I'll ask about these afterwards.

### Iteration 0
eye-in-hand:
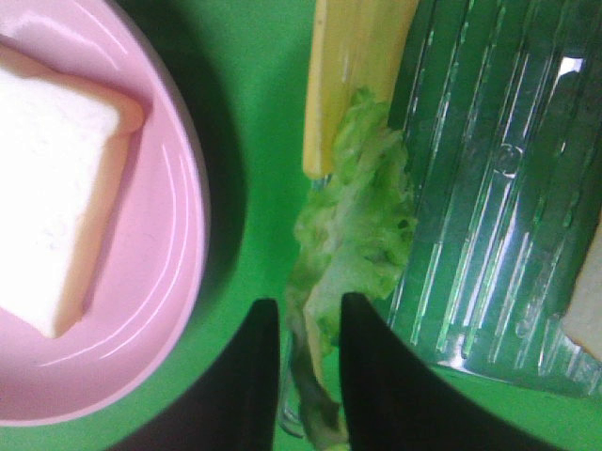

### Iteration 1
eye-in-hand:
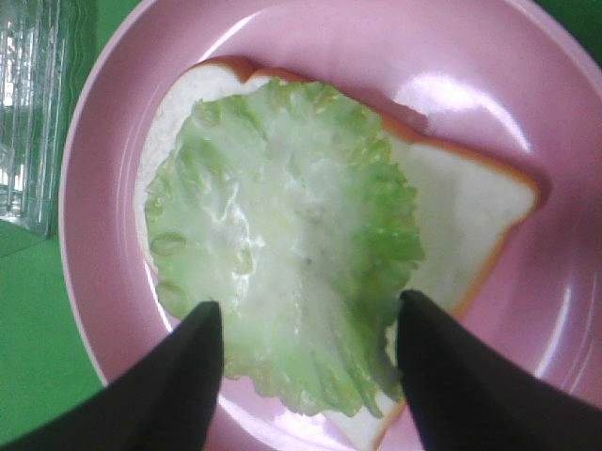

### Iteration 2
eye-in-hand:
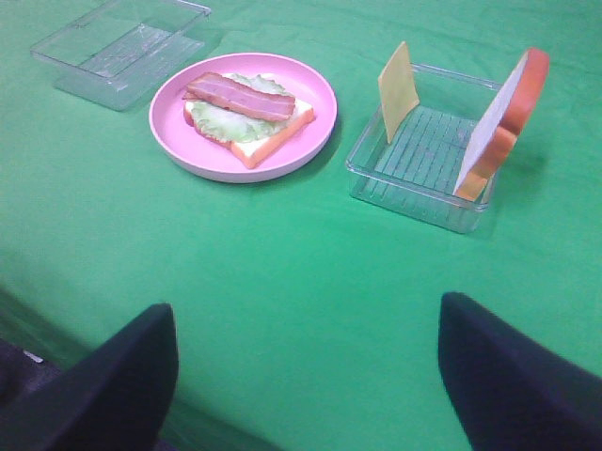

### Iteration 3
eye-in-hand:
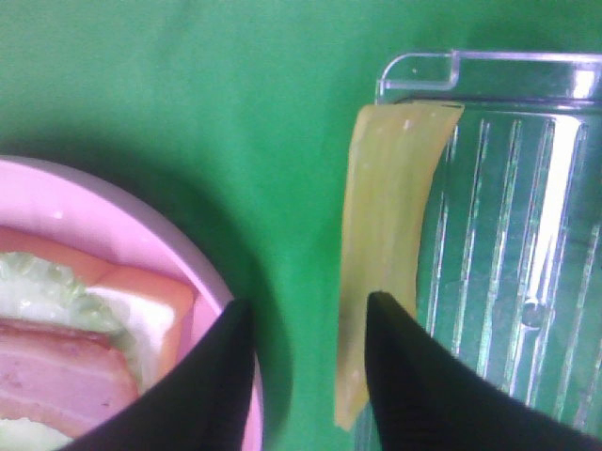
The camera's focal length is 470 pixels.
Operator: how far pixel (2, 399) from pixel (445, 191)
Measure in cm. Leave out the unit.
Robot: 21.4
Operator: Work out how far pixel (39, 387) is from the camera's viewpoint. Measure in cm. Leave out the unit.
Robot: 20.6
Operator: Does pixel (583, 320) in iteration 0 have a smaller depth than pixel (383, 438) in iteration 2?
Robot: yes
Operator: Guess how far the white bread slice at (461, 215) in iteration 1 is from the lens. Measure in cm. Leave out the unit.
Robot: 14.4
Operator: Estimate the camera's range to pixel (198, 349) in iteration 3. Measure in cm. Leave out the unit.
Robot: 9.2
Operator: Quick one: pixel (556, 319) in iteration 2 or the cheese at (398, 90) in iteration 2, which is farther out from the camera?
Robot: cheese at (398, 90) in iteration 2
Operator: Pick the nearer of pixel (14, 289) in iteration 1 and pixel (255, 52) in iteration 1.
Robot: pixel (255, 52) in iteration 1
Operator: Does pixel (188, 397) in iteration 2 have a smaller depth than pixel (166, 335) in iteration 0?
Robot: no
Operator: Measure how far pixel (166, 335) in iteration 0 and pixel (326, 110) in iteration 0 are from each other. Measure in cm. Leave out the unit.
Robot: 12.5
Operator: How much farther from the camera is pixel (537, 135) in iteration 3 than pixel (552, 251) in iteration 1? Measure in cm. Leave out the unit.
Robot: 3.4
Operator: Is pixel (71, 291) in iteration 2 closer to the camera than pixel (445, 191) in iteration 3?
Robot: no
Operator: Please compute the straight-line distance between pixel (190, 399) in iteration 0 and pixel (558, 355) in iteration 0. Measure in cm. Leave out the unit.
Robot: 17.9
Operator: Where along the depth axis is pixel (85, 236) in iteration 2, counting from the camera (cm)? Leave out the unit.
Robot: 44.4
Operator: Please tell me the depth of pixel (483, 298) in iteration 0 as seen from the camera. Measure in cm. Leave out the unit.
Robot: 19.6
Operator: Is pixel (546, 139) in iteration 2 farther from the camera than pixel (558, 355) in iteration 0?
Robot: yes
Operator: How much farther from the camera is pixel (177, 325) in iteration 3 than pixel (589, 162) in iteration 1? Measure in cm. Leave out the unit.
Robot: 7.6
